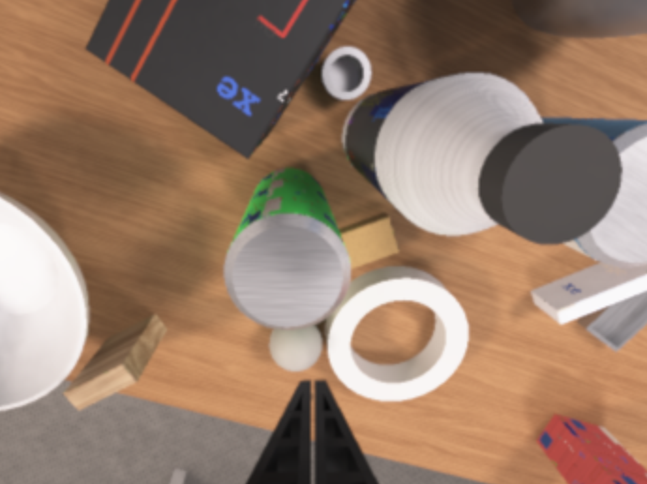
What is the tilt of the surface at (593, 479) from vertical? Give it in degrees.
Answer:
0 deg.
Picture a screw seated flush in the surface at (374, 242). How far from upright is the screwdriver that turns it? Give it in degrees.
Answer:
0 deg.
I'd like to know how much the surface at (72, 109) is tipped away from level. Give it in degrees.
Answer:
0 deg.
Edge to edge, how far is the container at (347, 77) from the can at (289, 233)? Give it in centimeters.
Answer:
5 cm.
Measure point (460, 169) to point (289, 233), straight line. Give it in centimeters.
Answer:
7 cm.
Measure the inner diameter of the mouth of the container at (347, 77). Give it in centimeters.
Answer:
2 cm.
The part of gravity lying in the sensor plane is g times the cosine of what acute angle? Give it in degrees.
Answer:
70 deg.
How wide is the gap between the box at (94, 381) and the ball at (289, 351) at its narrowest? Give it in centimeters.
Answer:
8 cm.
